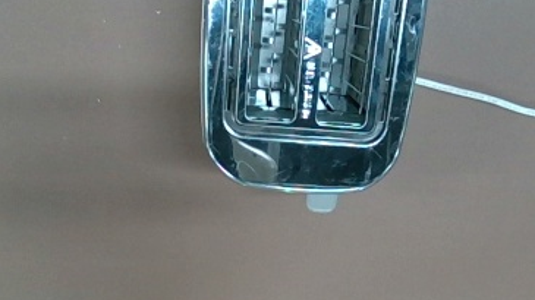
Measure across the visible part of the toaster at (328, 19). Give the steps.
True size ≈ 15.4 cm
Edges: (203, 7), (422, 29)
Size in pixels = √((422 - 203)² + (29 - 7)²) = 220 px
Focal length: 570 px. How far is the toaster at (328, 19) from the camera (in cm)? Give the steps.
Distance = focal length · true size / size in pixels = 570 · 15.4 / 220 = 39.9 cm
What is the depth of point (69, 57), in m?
0.58
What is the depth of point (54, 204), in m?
0.62
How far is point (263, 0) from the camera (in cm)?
48.6
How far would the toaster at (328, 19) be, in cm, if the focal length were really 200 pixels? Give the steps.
Distance = focal length · true size / size in pixels = 200 · 15.4 / 220 = 14.0 cm
